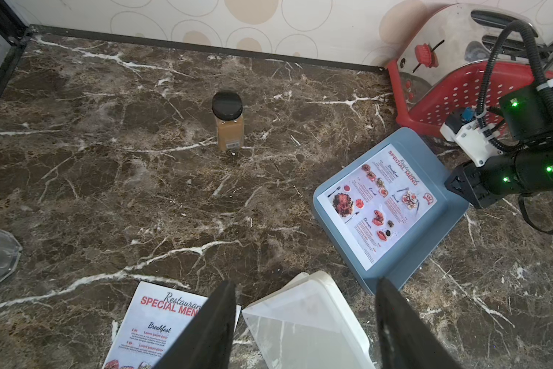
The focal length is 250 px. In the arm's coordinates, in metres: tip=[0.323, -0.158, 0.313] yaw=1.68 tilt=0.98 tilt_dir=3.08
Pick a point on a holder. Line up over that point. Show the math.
Holder: at (309, 323)
Going straight down, the gripper lands at: (253, 295)
Offset right in the image: about 0.038 m
Offset up in the image: about -0.020 m
Image right, in the arm's axes = (cos(yaw), sin(yaw)) = (cos(1.68), sin(1.68)) = (-0.109, 0.994)
Image up, in the arm's axes = (-sin(yaw), cos(yaw)) = (-0.994, -0.109)
Move = offset right * image right + offset up * image up = 0.038 * (-0.109, 0.994) + (-0.020) * (-0.994, -0.109) = (0.016, 0.040) m
Goal = tip + move = (0.323, -0.158) + (0.016, 0.040) = (0.339, -0.118) m
Distance to move = sqrt(0.016^2 + 0.040^2) = 0.043 m
Lined up already (within 0.02 m)? 0.043 >= 0.02, so no
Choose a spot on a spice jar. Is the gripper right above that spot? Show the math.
Spice jar: at (227, 124)
Going straight down, the gripper lands at: (253, 295)
Offset right in the image: about -0.062 m
Offset up in the image: about 0.208 m
Image right, in the arm's axes = (cos(yaw), sin(yaw)) = (cos(1.68), sin(1.68)) = (-0.109, 0.994)
Image up, in the arm's axes = (-sin(yaw), cos(yaw)) = (-0.994, -0.109)
Move = offset right * image right + offset up * image up = -0.062 * (-0.109, 0.994) + 0.208 * (-0.994, -0.109) = (-0.200, -0.084) m
Goal = tip + move = (0.323, -0.158) + (-0.200, -0.084) = (0.123, -0.242) m
Distance to move = sqrt((-0.200)^2 + (-0.084)^2) = 0.217 m
Lined up (within 0.02 m)? 0.217 >= 0.02, so no
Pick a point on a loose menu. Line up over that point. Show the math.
Loose menu: at (160, 323)
Going straight down, the gripper lands at: (253, 295)
Offset right in the image: about -0.115 m
Offset up in the image: about -0.030 m
Image right, in the arm's axes = (cos(yaw), sin(yaw)) = (cos(1.68), sin(1.68)) = (-0.109, 0.994)
Image up, in the arm's axes = (-sin(yaw), cos(yaw)) = (-0.994, -0.109)
Move = offset right * image right + offset up * image up = -0.115 * (-0.109, 0.994) + (-0.030) * (-0.994, -0.109) = (0.042, -0.111) m
Goal = tip + move = (0.323, -0.158) + (0.042, -0.111) = (0.365, -0.269) m
Distance to move = sqrt(0.042^2 + (-0.111)^2) = 0.119 m
Lined up already (within 0.02 m)? 0.119 >= 0.02, so no
